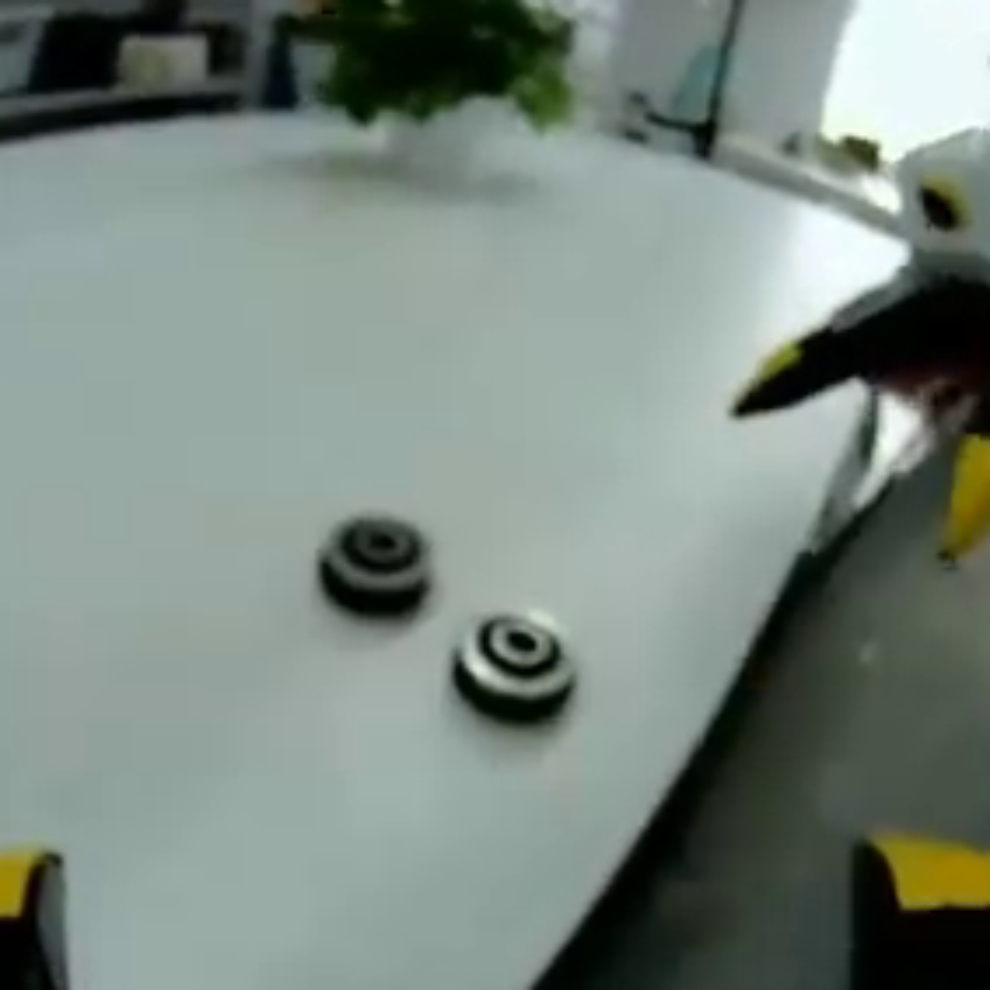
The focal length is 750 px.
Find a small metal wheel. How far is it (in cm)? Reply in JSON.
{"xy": [508, 673], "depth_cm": 24.7}
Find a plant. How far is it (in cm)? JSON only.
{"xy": [425, 43], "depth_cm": 75.4}
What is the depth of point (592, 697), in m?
0.264
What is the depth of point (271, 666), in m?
0.251
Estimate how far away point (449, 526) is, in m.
0.331
